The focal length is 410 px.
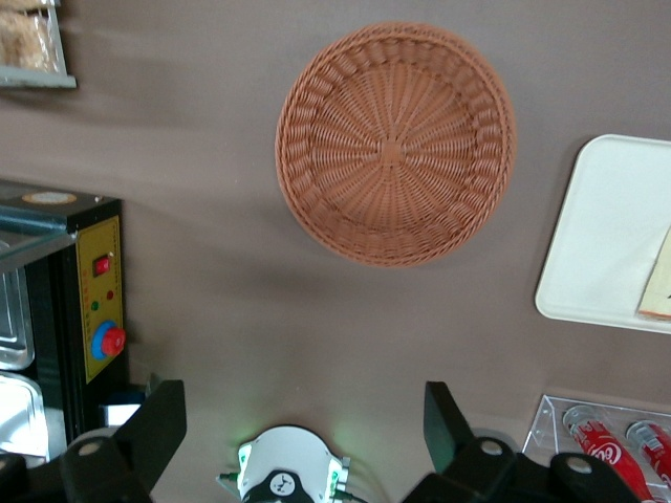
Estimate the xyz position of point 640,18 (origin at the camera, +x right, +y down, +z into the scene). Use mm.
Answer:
(357, -282, 481)

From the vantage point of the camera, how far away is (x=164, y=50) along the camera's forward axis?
52.9 centimetres

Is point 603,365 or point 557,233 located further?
point 603,365

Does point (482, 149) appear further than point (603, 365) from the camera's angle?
No

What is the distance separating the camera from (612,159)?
533mm

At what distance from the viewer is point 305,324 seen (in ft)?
2.123

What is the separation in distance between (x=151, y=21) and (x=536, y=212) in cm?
57.0

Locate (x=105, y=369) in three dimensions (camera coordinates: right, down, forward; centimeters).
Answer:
(-36.1, 17.4, 62.6)

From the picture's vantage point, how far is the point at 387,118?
1.722 ft

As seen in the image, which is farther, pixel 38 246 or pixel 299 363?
pixel 299 363

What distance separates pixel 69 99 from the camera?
0.557 meters

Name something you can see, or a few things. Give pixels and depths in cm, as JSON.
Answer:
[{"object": "bare basket", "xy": [394, 144], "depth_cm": 53.5}]

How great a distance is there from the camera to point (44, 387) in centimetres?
55.8

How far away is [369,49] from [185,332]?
0.506 metres

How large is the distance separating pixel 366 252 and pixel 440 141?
174mm

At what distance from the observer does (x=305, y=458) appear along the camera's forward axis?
2.172ft

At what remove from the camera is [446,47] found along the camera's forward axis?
1.493 feet

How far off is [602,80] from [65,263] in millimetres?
703
